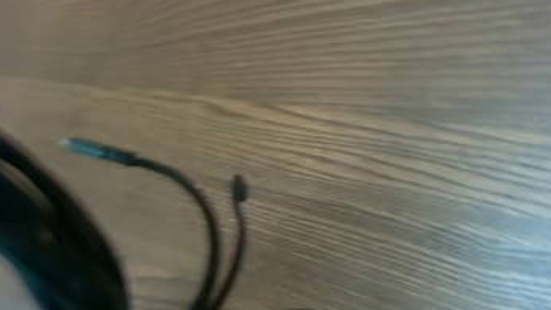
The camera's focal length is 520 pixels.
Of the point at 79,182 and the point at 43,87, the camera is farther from the point at 43,87.
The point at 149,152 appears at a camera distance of 50.8 centimeters.
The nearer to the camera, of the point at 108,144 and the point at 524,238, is the point at 524,238.
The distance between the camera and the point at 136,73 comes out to 55.2 centimeters.
